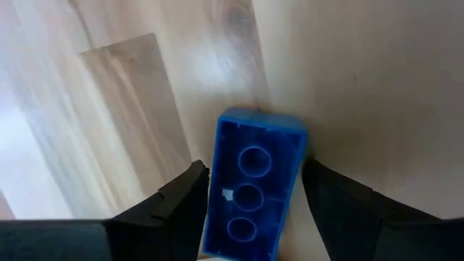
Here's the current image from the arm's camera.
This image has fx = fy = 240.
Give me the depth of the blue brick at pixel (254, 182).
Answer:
Around 0.094 meters
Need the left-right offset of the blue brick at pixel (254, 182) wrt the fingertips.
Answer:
Left by 0.002 meters
